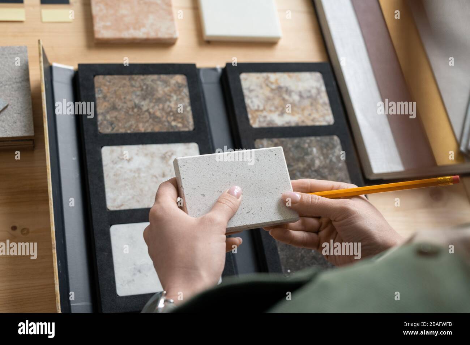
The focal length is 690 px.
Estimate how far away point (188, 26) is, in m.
0.95
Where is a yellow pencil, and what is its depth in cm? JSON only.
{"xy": [389, 187], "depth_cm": 63.3}
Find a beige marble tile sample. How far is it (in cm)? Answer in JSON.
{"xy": [143, 103], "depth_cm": 83.2}
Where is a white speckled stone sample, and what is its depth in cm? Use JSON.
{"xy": [243, 174], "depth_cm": 61.6}
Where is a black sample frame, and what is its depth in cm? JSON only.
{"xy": [128, 139], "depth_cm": 80.4}
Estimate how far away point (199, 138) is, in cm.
82.3
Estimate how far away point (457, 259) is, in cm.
39.8
